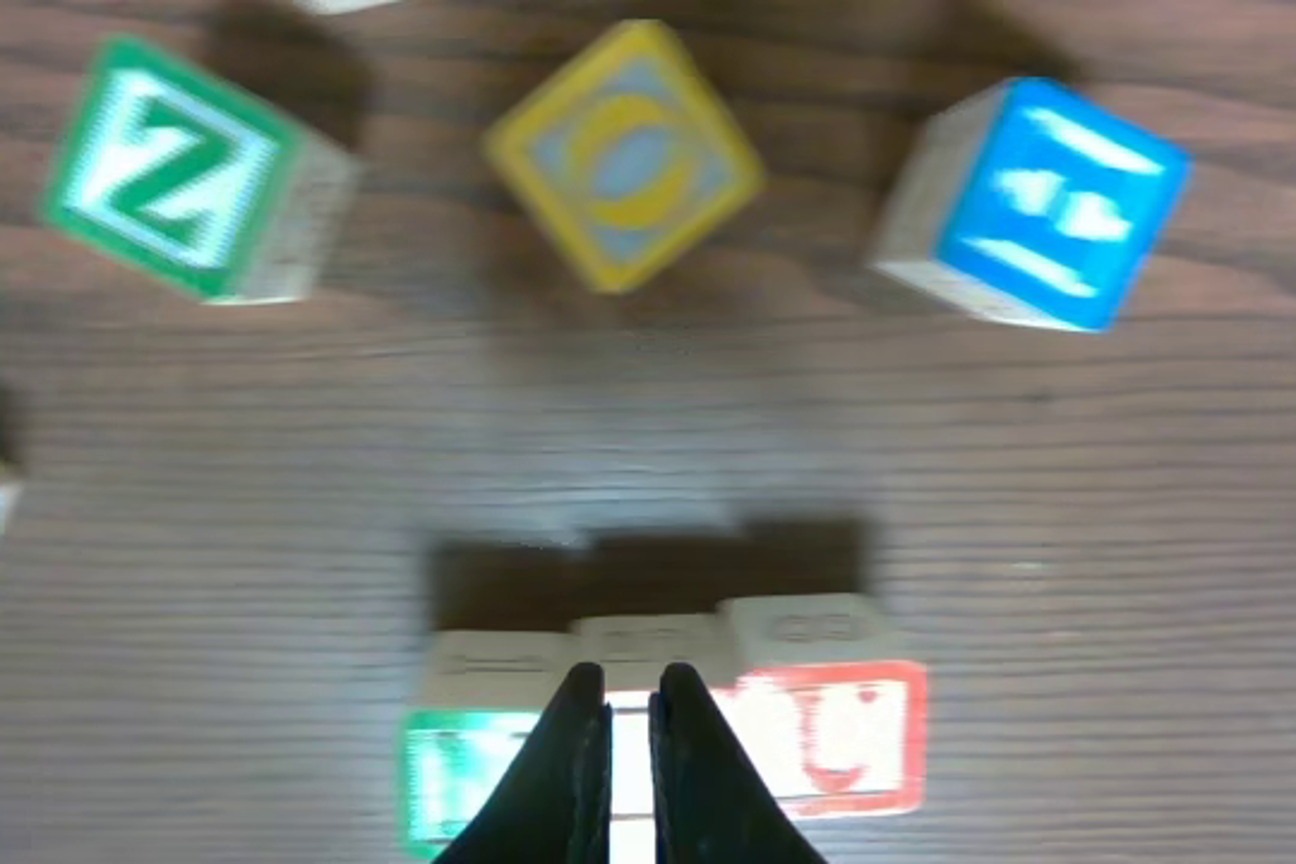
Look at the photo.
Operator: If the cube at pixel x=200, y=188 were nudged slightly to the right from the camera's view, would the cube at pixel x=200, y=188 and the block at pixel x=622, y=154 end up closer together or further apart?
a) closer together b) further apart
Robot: a) closer together
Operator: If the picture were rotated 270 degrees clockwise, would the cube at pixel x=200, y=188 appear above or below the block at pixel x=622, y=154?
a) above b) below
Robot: b) below
